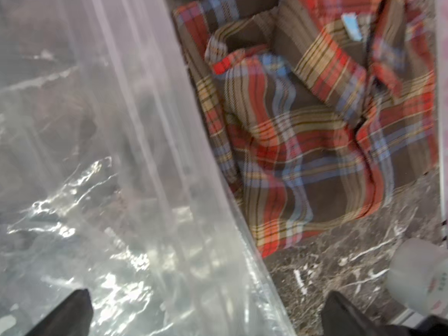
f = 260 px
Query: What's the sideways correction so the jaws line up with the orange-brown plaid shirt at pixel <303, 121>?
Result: 0.090 m to the right
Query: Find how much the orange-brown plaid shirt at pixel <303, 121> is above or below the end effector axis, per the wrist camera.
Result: 0.009 m up
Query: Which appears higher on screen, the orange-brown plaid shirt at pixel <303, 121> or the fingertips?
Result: The orange-brown plaid shirt at pixel <303, 121>
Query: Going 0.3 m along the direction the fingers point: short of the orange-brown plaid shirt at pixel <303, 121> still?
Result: No
